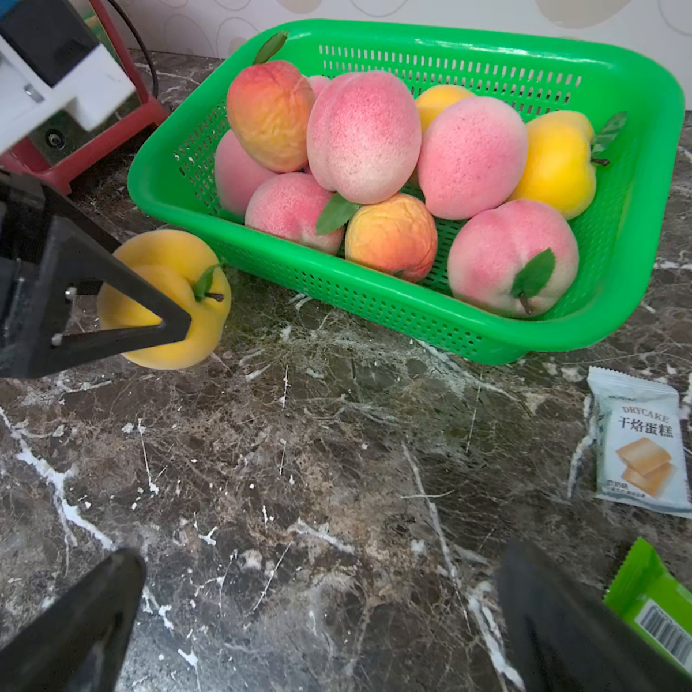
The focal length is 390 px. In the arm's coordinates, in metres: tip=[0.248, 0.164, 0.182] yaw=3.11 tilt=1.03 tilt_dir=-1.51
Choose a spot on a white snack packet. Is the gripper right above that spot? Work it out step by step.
White snack packet: at (639, 443)
Going straight down, the gripper lands at: (366, 587)
Error right in the image: about 0.173 m
Error up in the image: about 0.072 m
Image right, in the arm's axes = (cos(yaw), sin(yaw)) = (cos(3.11), sin(3.11)) = (-1.000, 0.032)
Image up, in the arm's axes = (-sin(yaw), cos(yaw)) = (-0.032, -1.000)
Move = error right * image right + error up * image up = 0.173 * (-1.000, 0.032) + 0.072 * (-0.032, -1.000) = (-0.175, -0.066) m
Goal = tip + move = (0.248, 0.164) + (-0.175, -0.066) = (0.073, 0.098) m
Length of the move = sqrt((-0.175)^2 + (-0.066)^2) = 0.187 m
Lined up (within 0.02 m)? 0.187 >= 0.02, so no
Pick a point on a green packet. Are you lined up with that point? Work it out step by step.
Green packet: at (683, 630)
Going straight down, the gripper lands at: (366, 587)
Error right in the image: about 0.160 m
Error up in the image: about -0.017 m
Image right, in the arm's axes = (cos(yaw), sin(yaw)) = (cos(3.11), sin(3.11)) = (-1.000, 0.032)
Image up, in the arm's axes = (-sin(yaw), cos(yaw)) = (-0.032, -1.000)
Move = error right * image right + error up * image up = 0.160 * (-1.000, 0.032) + (-0.017) * (-0.032, -1.000) = (-0.159, 0.022) m
Goal = tip + move = (0.248, 0.164) + (-0.159, 0.022) = (0.089, 0.186) m
Length of the move = sqrt((-0.159)^2 + 0.022^2) = 0.161 m
Lined up (within 0.02 m)? 0.161 >= 0.02, so no
